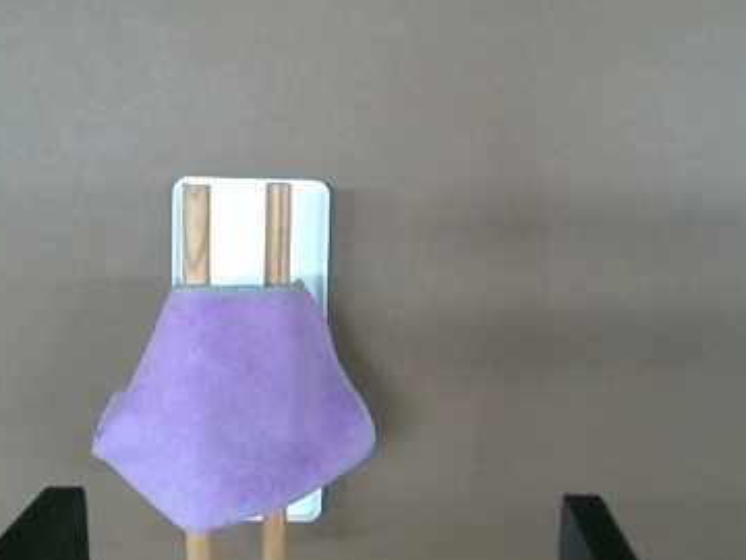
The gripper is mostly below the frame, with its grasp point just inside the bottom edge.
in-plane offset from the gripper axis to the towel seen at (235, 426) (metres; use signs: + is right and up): -0.07, -0.06
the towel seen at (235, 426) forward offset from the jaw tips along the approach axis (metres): 0.27
